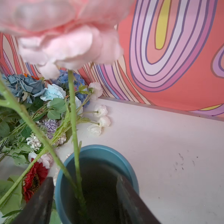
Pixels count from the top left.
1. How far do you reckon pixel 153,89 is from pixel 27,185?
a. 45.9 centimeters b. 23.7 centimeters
a. 45.9 centimeters
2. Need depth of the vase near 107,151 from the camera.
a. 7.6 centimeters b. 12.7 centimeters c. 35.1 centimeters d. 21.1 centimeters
b. 12.7 centimeters
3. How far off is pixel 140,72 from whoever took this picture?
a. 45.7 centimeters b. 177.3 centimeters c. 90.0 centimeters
a. 45.7 centimeters
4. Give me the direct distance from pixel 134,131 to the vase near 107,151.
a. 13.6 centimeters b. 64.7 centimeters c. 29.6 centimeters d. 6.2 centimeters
c. 29.6 centimeters
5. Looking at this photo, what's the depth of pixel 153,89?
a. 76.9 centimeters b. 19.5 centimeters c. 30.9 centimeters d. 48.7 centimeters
d. 48.7 centimeters
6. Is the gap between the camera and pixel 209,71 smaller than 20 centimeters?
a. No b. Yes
a. No
